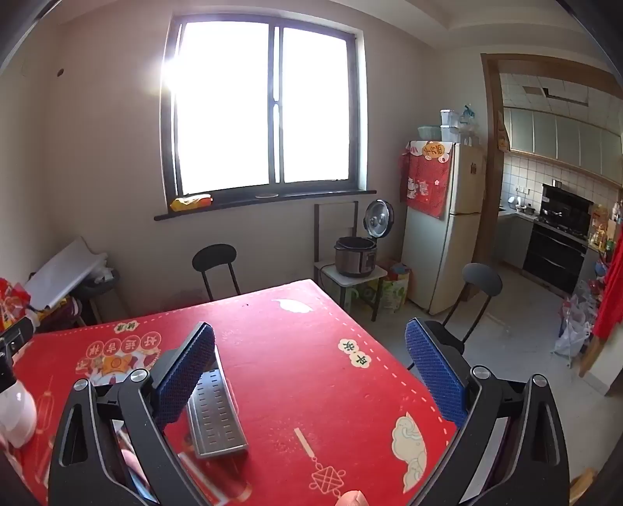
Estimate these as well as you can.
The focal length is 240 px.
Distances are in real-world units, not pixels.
[INFO] the spot at pixel [203, 316] to the spot at pixel [392, 181] dist: 178 cm
[INFO] the spot at pixel [136, 244] depth (from camera): 118 cm
[INFO] the spot at pixel [394, 317] / the spot at pixel [169, 342] distance: 168 cm
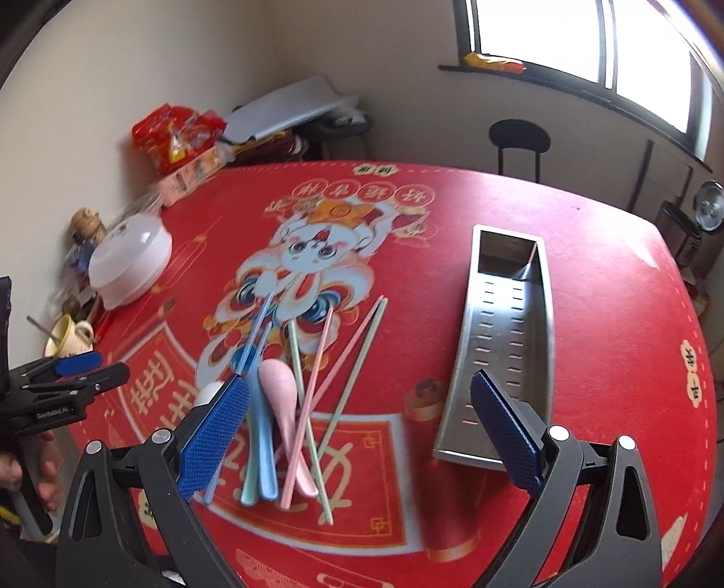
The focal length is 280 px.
[INFO] the spot at pixel [352, 477] to the spot at pixel [221, 309] dist: 28 cm
[INFO] the spot at pixel [352, 477] depth (from camera): 21 cm
[INFO] the spot at pixel [445, 282] / the spot at pixel [257, 75] distance: 131 cm
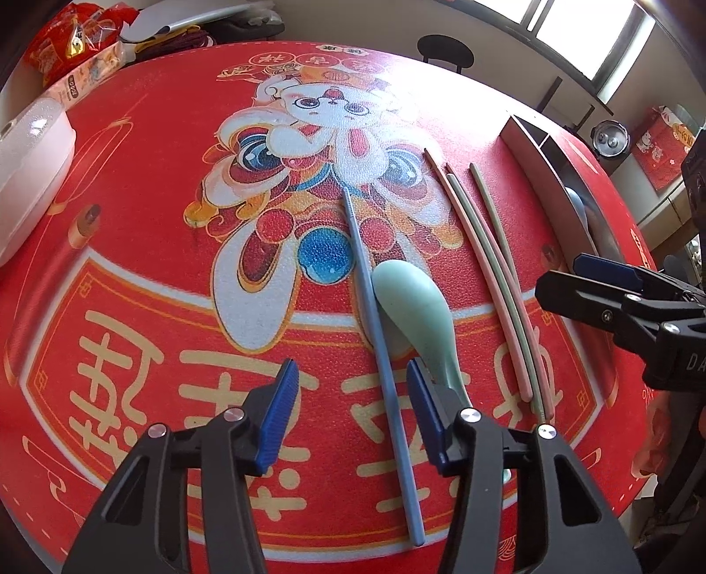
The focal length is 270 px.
[INFO] the spot at pixel [201, 191] to the spot at pixel [410, 291] dist: 16 cm
[INFO] the spot at pixel [287, 192] depth (from camera): 18 cm
[INFO] the spot at pixel [567, 172] / the spot at pixel [330, 489] distance: 43 cm
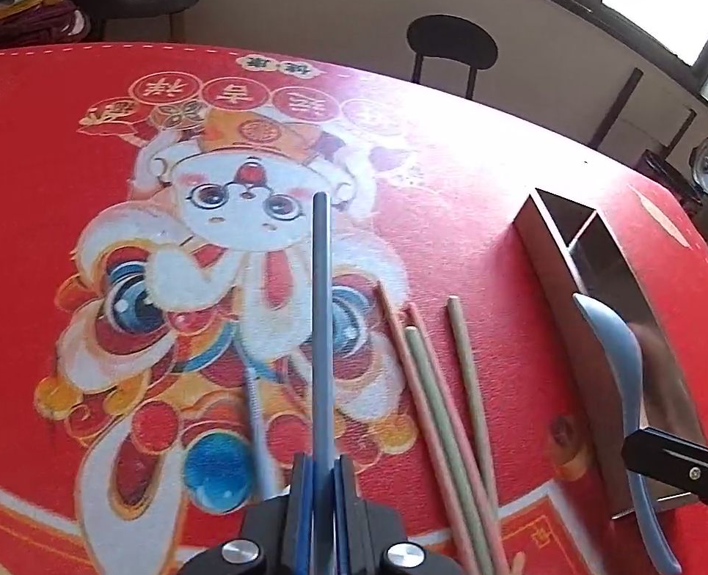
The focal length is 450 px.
[INFO] the spot at pixel [226, 253] to the spot at pixel [29, 50] dist: 49 cm
[INFO] the spot at pixel [51, 361] depth (from camera): 19 cm
[INFO] the spot at pixel [587, 303] / the spot at pixel [51, 361] distance: 27 cm
